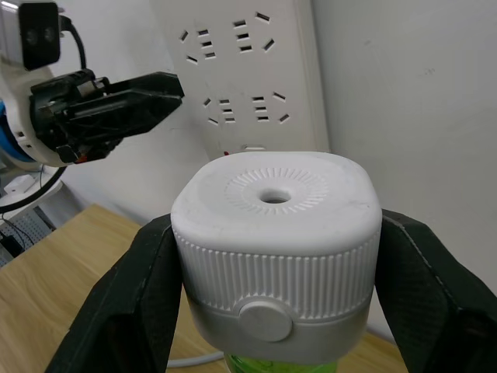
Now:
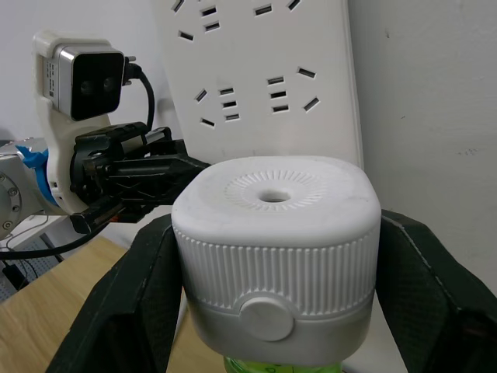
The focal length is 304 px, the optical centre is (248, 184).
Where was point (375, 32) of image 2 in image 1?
out of view
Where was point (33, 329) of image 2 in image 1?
[33, 289]
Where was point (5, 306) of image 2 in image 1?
[4, 271]
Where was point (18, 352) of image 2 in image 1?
[19, 310]
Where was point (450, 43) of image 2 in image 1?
out of view
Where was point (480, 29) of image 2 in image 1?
out of view
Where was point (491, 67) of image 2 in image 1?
out of view
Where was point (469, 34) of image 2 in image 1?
out of view
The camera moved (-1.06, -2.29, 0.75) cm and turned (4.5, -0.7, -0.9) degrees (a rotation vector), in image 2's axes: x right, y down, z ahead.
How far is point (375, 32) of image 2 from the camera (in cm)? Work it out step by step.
Same point in image 1: out of view, so can't triangulate
Estimated depth ≈ 14.2 cm
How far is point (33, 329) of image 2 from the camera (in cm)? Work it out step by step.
Same point in image 1: (33, 289)
Lens distortion: too large to triangulate
Estimated depth ≈ 45.5 cm
